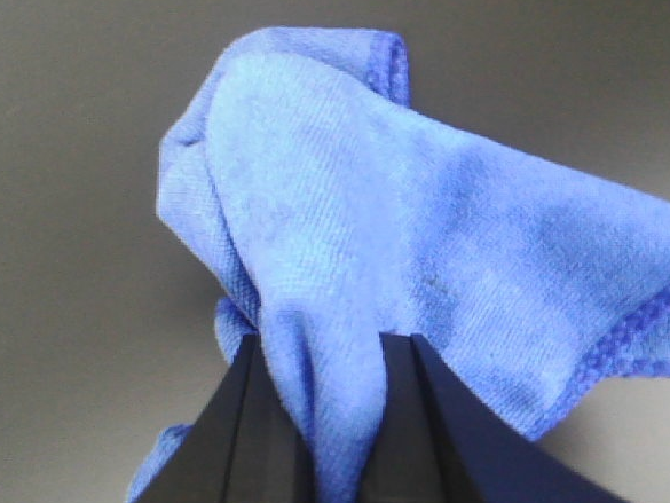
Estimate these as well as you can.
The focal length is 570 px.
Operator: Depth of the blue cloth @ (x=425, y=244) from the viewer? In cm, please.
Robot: 15 cm
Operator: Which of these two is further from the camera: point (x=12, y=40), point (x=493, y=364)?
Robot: point (x=12, y=40)
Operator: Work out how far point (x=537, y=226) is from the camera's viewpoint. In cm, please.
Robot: 15 cm
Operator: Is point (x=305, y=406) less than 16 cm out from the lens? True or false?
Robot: true
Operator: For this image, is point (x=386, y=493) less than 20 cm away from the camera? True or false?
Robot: true
